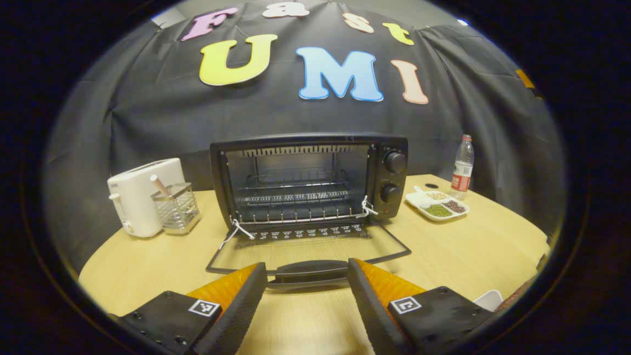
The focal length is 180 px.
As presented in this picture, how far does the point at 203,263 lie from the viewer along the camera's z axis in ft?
0.750

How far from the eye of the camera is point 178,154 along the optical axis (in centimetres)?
54.1

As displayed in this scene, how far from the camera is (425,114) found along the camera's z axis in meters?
0.712

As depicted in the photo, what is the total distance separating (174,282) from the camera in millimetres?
163

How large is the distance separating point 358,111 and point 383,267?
645mm

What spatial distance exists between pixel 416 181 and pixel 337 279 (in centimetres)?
60.4

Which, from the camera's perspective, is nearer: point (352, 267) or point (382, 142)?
point (352, 267)

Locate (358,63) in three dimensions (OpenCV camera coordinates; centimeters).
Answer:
(20.5, -59.0, 62.0)

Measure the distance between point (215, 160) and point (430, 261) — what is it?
0.424 metres

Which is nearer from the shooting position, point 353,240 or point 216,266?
point 216,266

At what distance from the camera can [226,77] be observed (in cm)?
51.8

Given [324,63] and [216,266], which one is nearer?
[216,266]

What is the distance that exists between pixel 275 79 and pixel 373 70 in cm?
45.0

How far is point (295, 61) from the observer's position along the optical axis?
0.567 meters

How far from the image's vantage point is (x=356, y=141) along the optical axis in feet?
0.934

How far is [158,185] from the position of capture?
8.97 inches

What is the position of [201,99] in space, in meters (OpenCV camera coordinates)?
(-0.437, -0.355, 0.511)

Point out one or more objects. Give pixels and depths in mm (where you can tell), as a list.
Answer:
- table [472,253]
- oven [311,176]: 581 mm
